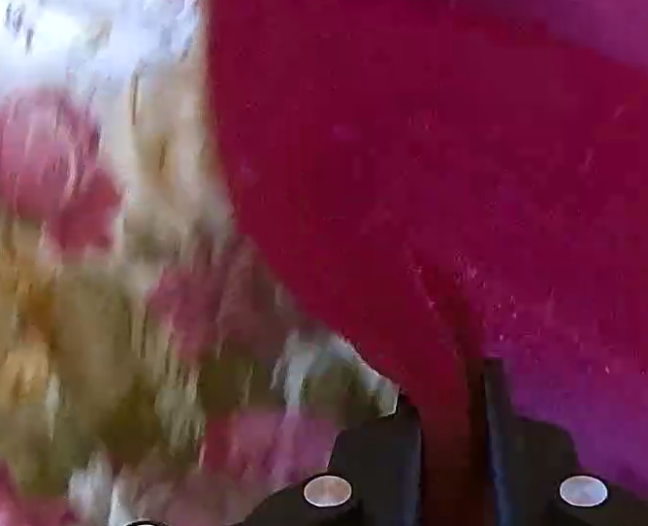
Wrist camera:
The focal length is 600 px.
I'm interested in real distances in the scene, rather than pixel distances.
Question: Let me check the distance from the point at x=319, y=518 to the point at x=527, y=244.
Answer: About 17.3cm

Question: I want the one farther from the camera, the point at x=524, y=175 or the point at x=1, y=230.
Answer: The point at x=524, y=175

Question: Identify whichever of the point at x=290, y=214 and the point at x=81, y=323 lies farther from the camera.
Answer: The point at x=290, y=214

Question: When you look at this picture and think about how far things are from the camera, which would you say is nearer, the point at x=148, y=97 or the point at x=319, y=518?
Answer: The point at x=319, y=518

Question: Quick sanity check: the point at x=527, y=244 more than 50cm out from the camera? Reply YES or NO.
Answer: NO

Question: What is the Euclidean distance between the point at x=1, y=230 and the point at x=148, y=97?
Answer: About 8.0cm

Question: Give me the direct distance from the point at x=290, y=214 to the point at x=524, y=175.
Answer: About 11.1cm

